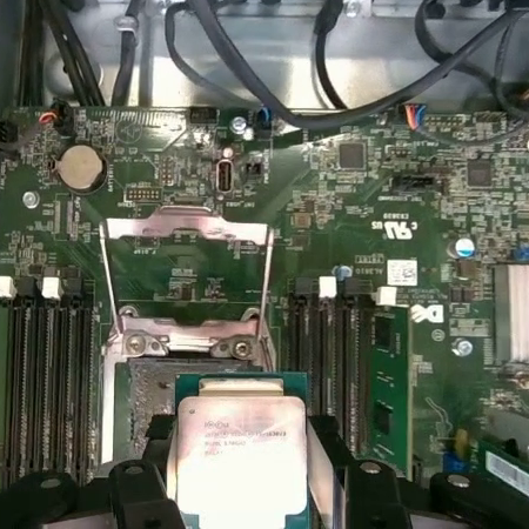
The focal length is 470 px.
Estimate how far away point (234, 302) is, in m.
0.208
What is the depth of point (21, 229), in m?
0.212
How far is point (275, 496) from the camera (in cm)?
15.3
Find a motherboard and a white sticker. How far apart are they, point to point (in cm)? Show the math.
Motherboard: at (370, 258), depth ≈ 20.9 cm
White sticker: at (401, 270), depth ≈ 20.8 cm
Gap across the image ≈ 1.5 cm
Depth gap = 20.9 - 20.8 = 0.1 cm
Straight-line distance = √(gap across the image² + depth gap²) = √(1.5² + 0.1²) = 1.5 cm
